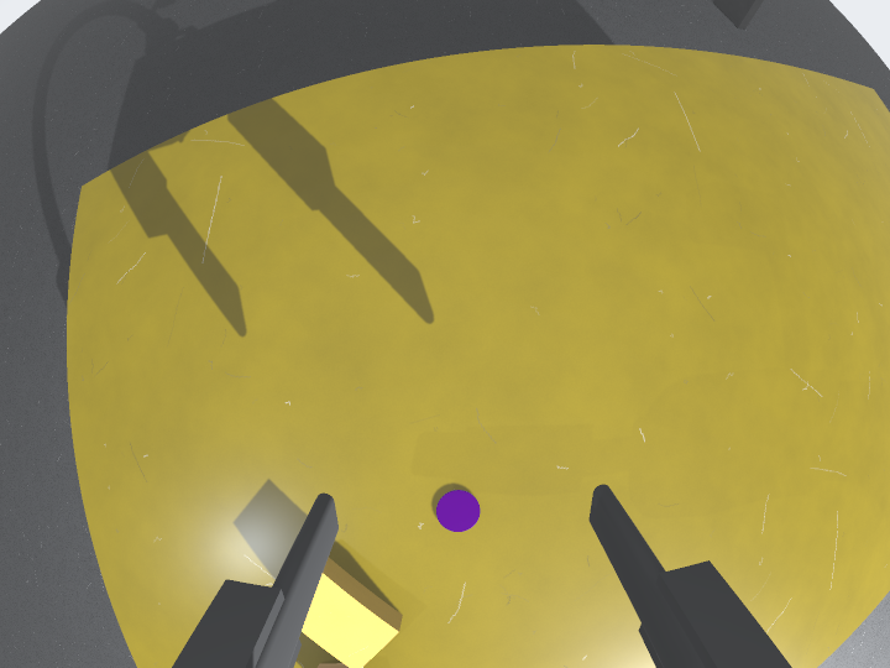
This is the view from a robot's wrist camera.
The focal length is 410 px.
So is the block at pixel column 349, row 619 left of the fingers, or right of them?
=> left
How far from the tips of my gripper is the coin, in centimetres? Leave out the unit.
=> 5
How far does the hand need to go straight ahead to be even with point column 760, row 296, in centimetres? Leave out the unit.
=> 10
